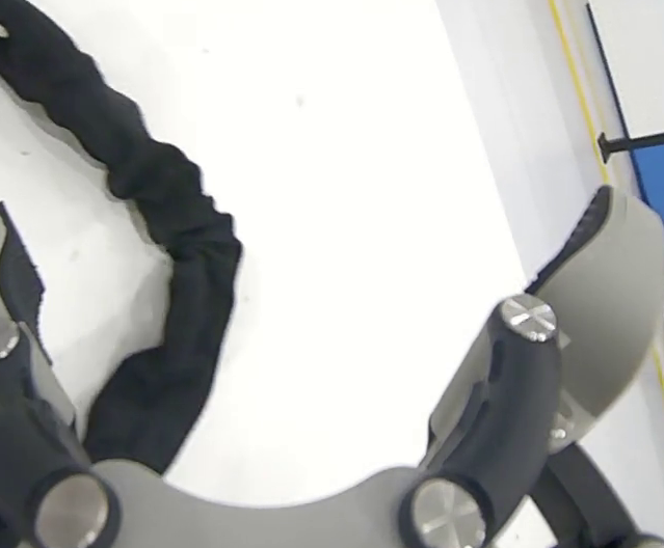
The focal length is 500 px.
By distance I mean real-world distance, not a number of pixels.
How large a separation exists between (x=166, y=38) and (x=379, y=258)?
0.549 ft

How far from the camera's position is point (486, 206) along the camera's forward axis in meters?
0.392

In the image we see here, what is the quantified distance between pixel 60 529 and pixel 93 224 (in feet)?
0.444

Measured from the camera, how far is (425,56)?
33.9 centimetres

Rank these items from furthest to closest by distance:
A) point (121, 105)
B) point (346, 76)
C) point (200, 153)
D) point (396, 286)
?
point (396, 286) → point (346, 76) → point (200, 153) → point (121, 105)

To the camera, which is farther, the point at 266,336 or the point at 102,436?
the point at 266,336

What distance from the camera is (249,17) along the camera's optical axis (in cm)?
22.5

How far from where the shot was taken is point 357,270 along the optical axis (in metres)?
0.281

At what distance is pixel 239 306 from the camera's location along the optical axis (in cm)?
22.1

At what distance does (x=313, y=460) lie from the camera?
0.833 ft

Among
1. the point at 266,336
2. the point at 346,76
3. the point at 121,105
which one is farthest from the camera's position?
the point at 346,76

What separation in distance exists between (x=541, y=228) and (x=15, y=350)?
2.134 m

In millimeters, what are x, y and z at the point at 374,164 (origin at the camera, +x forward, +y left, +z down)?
(293, -22, -63)

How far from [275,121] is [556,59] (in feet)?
8.288

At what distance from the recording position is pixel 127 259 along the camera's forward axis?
0.182 m

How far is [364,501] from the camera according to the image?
6.7 centimetres

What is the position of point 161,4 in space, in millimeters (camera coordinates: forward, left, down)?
(189, 74, -113)

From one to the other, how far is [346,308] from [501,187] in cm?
167.8

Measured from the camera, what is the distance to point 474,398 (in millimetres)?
88

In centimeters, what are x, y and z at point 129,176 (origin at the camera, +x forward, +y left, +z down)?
(16.2, 7.2, -3.2)

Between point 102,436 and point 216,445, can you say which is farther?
point 216,445

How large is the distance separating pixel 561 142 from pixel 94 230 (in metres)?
2.422

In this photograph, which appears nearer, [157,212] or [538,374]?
[538,374]
